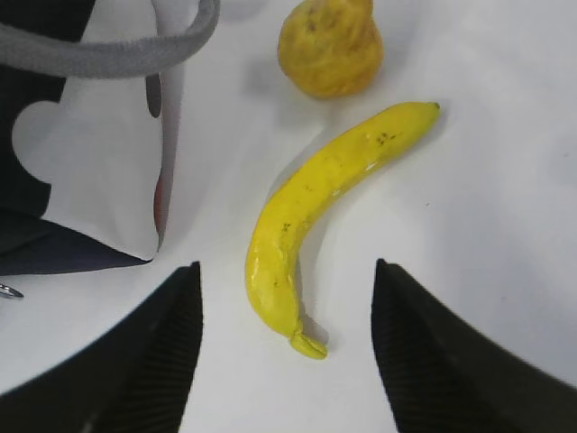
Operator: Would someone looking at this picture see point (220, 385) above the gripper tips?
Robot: no
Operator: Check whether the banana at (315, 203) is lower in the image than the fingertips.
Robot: no
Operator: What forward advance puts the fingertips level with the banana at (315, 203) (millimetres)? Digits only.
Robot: 157
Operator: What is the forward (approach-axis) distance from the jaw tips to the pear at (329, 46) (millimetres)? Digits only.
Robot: 201
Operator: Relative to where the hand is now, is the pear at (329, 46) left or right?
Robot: right
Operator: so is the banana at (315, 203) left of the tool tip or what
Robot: no
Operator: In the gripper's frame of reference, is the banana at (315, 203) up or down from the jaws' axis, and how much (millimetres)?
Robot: 47 down
